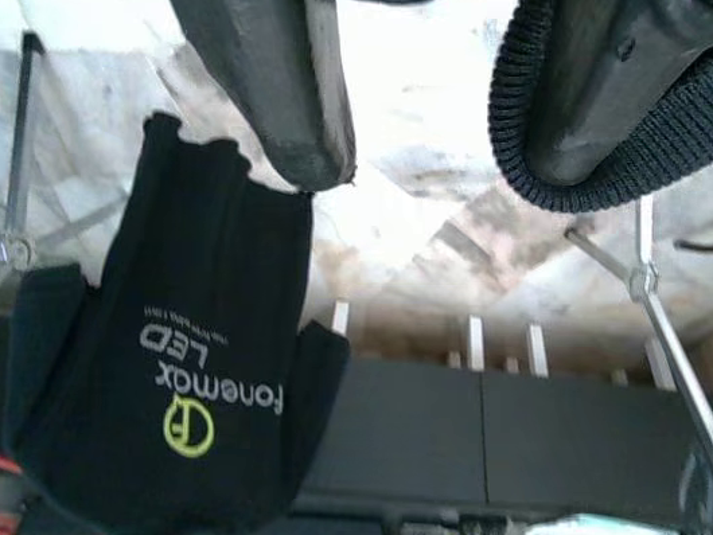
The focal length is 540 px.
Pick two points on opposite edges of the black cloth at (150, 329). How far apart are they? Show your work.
Physical size ≈ 46.1 cm
Opposite edges: (24, 278), (331, 402)
Size in pixels = √((331 - 24)² + (402 - 278)²) = 331 px
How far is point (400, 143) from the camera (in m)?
1.10
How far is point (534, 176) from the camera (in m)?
0.10
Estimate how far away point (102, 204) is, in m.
1.28
